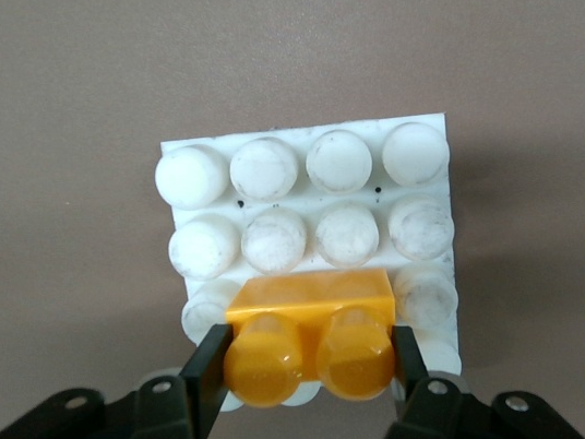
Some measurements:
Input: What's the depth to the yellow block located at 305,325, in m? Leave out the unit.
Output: 0.157
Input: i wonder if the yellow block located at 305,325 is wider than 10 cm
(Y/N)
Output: N
